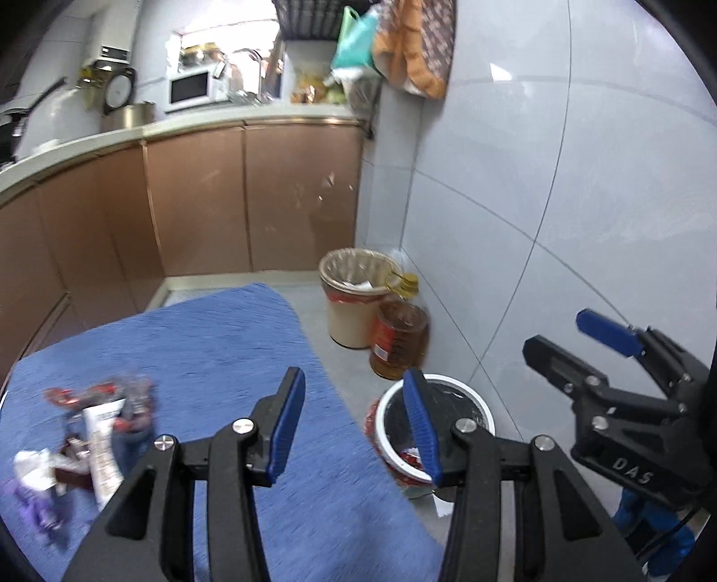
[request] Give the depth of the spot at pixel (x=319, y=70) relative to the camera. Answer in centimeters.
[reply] 109.0 cm.
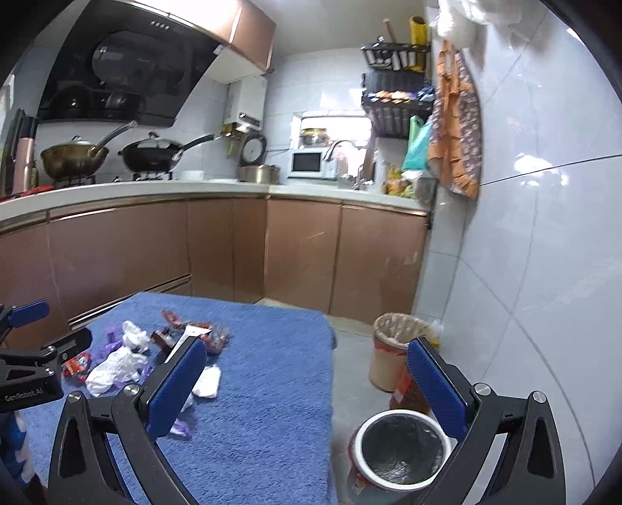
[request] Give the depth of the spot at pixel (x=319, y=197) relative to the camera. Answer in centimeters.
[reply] 124.4 cm.
